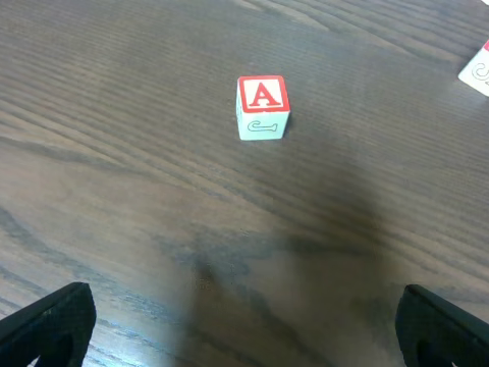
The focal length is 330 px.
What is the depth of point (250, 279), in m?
0.187
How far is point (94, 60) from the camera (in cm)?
24.8
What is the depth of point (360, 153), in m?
0.229
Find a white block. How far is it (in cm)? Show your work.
Pixel: (262, 96)
Edge pixels: (261, 75), (264, 139)
Apparent size = sqrt((264 - 261)^2 + (139 - 75)^2) = 64 px
Physical size ≈ 4.0 cm
Distance from the camera = focal length * physical size / apparent size = 330 * 4.0 / 64 = 20.6 cm
